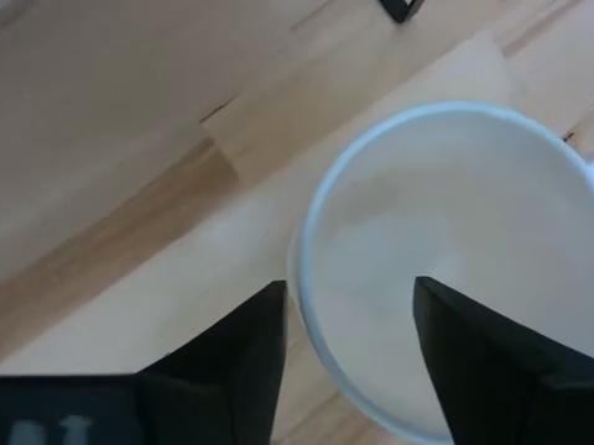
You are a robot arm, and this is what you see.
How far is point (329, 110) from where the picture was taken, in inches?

7.6 inches

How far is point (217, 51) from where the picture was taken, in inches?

7.6 inches

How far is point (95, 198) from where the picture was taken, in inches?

7.1 inches

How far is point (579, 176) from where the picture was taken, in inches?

4.2 inches

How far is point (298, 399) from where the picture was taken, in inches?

7.0 inches

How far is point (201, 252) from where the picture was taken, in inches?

7.1 inches

